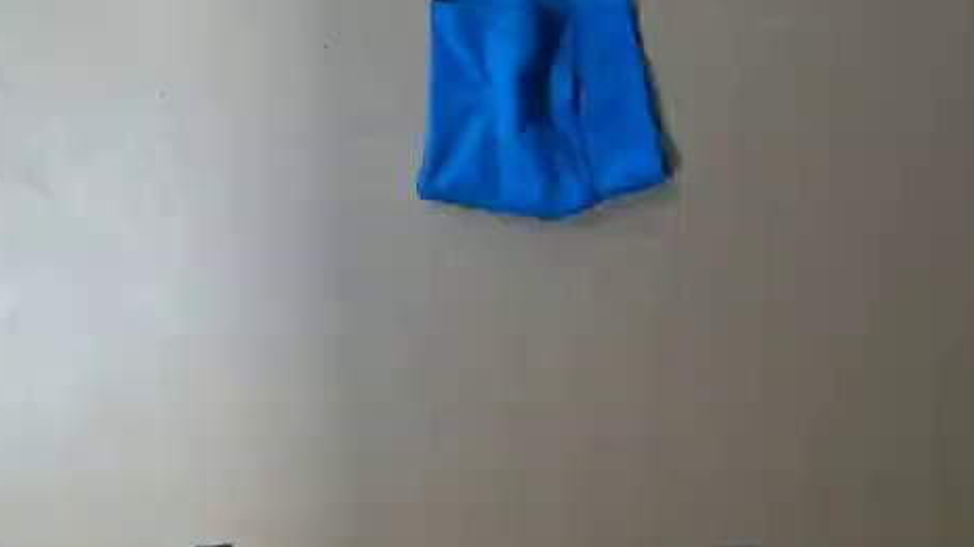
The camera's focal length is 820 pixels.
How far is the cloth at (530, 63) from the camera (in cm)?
53.1
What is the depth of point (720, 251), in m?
0.568
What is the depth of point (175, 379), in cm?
59.2
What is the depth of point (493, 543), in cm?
62.6
